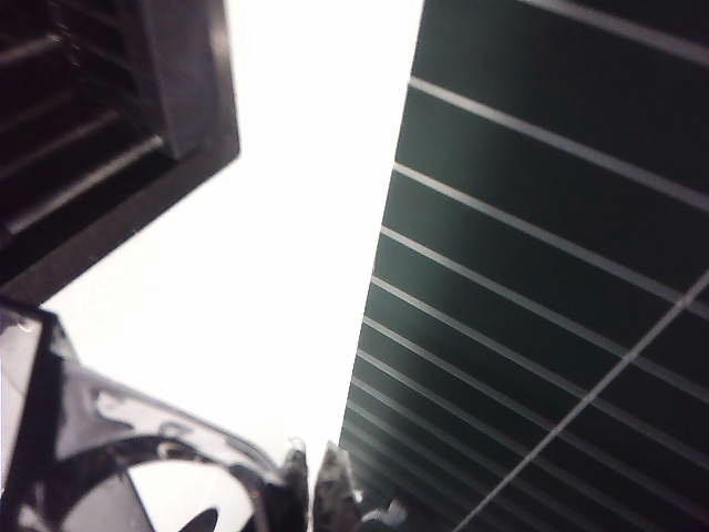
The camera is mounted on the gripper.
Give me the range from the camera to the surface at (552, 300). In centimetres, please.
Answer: Approx. 42.9 centimetres
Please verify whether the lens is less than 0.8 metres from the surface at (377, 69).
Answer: Yes
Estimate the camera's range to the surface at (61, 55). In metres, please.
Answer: Approx. 0.260 metres
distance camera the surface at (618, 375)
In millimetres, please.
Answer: Approx. 442 millimetres
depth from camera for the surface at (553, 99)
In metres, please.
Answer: Approx. 0.321 metres
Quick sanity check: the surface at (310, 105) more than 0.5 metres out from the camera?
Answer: No
